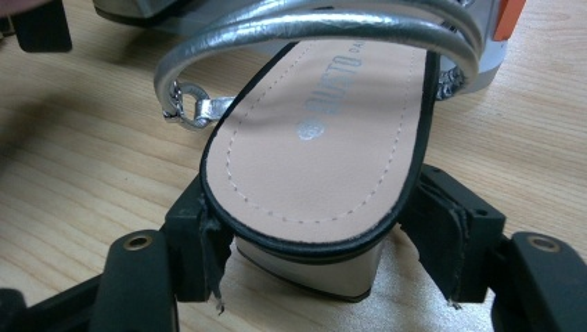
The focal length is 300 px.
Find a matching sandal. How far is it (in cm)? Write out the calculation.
Position in the image: (312, 159)
Opposite edges: (180, 45), (421, 165)
Apparent size = sqrt((421 - 180)^2 + (165 - 45)^2) = 269 px
Actual size ≈ 5.4 cm
Depth = focal length * actual size / apparent size = 300 * 5.4 / 269 = 6.0 cm
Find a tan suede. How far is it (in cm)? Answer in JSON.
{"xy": [310, 190], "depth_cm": 5.9}
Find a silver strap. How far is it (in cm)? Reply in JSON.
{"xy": [242, 29], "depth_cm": 5.4}
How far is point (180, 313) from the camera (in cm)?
9.8
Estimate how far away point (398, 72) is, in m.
0.077
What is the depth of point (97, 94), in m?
0.171
